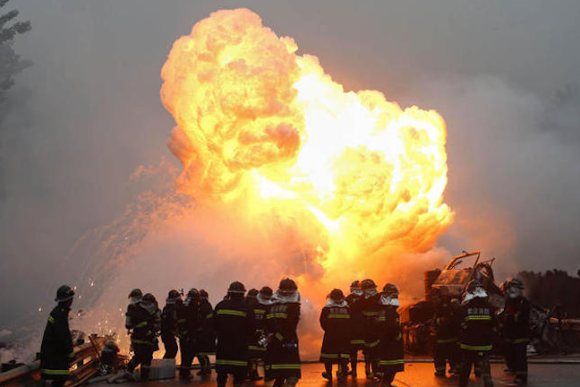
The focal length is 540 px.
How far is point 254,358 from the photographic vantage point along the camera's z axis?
1598cm

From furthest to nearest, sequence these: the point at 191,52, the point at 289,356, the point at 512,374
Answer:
the point at 191,52, the point at 512,374, the point at 289,356

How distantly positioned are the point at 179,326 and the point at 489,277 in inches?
574

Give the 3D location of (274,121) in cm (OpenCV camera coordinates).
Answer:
(-81, -372, 2798)

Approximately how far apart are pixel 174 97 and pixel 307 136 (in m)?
7.51

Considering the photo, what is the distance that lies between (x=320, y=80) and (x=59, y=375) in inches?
952

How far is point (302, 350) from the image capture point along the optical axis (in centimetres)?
2711

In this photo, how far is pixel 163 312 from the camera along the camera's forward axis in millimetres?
17188

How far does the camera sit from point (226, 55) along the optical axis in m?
28.0

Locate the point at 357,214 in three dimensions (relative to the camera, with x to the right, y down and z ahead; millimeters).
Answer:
(3915, 1216, 31406)

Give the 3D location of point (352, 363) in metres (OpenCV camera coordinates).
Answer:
(1.79, 4.87, 15.56)

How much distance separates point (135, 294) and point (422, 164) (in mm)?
19945

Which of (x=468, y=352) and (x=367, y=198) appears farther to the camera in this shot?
(x=367, y=198)

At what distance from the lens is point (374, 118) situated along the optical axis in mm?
31640

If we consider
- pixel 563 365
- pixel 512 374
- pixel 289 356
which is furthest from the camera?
pixel 563 365

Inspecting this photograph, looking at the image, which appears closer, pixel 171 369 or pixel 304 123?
pixel 171 369

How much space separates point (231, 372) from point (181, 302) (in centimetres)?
642

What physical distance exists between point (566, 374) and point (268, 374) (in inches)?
365

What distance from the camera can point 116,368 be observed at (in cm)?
1859

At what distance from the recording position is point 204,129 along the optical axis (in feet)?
94.9

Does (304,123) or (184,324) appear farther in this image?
(304,123)

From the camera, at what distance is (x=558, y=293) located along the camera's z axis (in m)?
53.6

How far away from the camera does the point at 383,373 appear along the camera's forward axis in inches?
536
